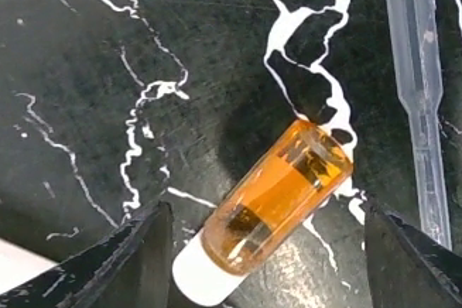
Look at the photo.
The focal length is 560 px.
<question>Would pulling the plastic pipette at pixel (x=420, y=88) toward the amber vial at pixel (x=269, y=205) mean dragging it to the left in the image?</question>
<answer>Yes.</answer>
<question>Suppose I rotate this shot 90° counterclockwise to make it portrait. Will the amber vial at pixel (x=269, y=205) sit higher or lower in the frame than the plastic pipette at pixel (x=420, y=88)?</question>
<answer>Lower.</answer>
